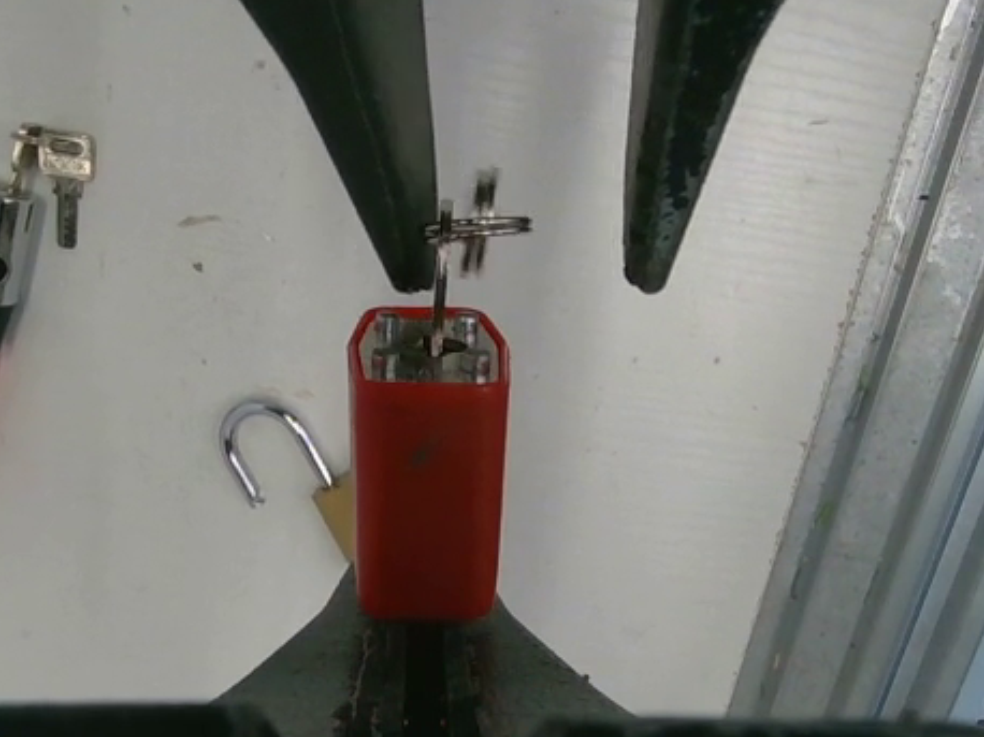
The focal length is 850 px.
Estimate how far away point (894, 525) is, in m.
0.324
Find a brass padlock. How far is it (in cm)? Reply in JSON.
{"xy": [331, 499], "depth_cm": 32.0}
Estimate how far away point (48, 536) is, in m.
0.351
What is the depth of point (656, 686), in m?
0.354
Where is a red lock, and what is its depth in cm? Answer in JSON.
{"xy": [428, 409], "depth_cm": 9.2}
